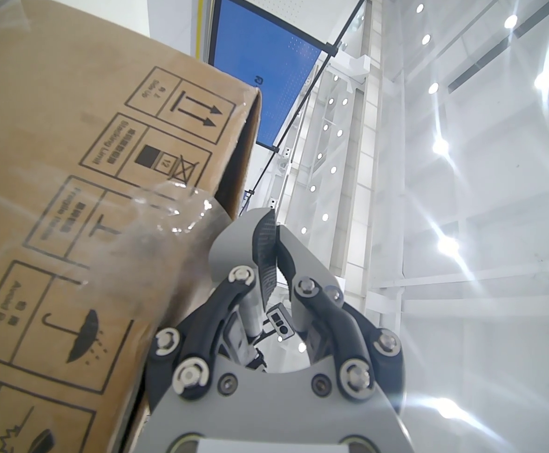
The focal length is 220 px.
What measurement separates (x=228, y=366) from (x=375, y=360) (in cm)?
4.5

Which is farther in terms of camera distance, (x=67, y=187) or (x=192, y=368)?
(x=67, y=187)

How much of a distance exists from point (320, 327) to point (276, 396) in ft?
0.088

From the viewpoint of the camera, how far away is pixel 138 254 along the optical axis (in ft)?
0.284

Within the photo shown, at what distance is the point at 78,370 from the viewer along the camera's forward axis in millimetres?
66

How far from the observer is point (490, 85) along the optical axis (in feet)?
10.860

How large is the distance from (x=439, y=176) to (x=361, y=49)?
452.0cm

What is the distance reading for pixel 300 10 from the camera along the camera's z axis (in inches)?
65.63

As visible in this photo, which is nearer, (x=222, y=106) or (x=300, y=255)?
(x=300, y=255)

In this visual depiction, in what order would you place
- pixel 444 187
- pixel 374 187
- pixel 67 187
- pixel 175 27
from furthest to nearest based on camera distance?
1. pixel 374 187
2. pixel 444 187
3. pixel 175 27
4. pixel 67 187

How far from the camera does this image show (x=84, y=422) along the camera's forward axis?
0.203 ft

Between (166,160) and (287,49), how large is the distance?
2.415m

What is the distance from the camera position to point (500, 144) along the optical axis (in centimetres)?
309.8

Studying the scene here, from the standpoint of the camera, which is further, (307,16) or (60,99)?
(307,16)

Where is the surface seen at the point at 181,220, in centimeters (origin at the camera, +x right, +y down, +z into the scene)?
(-4.1, -0.3, 9.8)

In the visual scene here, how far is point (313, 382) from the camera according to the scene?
0.198 feet

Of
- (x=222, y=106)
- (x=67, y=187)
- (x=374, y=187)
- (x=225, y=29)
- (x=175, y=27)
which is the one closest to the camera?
(x=67, y=187)

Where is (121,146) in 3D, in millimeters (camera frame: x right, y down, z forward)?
(-71, -37, 101)

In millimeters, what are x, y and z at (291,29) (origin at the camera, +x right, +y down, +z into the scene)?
(140, -1655, 1797)

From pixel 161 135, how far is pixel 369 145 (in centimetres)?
643.2

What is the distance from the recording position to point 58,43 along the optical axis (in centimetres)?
10.7

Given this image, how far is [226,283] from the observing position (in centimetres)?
8.5

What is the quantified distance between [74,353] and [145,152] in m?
0.085
